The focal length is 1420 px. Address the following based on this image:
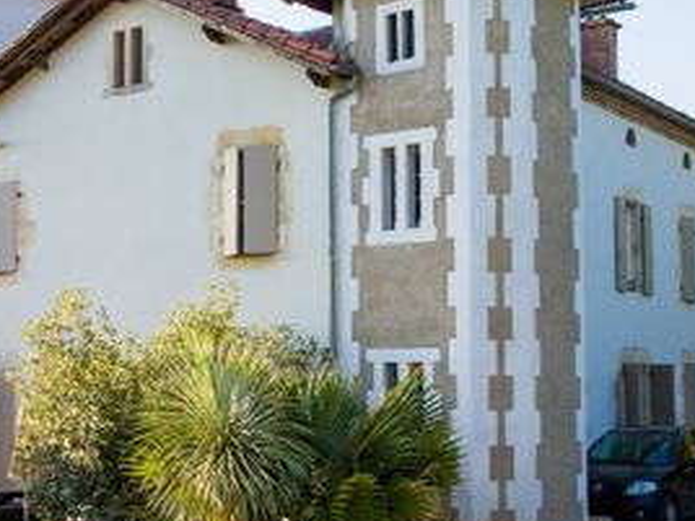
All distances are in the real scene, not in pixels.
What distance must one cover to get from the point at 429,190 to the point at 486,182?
64 centimetres

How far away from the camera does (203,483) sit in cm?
1195

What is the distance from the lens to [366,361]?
15830mm

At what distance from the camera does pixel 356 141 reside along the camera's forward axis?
53.1ft

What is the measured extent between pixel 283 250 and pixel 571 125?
3.62 meters

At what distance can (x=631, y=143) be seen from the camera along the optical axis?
2273cm

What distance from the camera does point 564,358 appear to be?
52.3 feet

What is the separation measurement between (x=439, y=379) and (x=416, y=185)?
2.20 metres

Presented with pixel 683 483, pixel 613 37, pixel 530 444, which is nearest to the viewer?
pixel 530 444

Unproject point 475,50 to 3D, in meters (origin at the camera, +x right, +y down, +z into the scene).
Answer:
(1.38, -2.27, 15.49)

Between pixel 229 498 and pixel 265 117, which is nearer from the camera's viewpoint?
pixel 229 498

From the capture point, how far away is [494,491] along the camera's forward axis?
15.1 m

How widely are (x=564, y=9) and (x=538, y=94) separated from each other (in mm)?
1428

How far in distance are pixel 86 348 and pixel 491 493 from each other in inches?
177

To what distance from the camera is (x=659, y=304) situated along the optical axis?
76.5 feet

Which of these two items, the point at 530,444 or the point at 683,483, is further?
the point at 683,483

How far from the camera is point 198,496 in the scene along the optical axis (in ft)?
39.5

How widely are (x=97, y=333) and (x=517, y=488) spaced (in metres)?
4.76

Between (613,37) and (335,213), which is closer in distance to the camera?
(335,213)

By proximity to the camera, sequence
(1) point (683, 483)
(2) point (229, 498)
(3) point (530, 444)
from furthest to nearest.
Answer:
(1) point (683, 483) → (3) point (530, 444) → (2) point (229, 498)

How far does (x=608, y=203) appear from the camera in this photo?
854 inches

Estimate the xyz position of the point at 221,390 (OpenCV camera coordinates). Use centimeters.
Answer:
(-109, 112, 1230)

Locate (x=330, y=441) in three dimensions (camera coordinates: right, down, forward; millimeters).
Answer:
(-157, 1623, 12799)
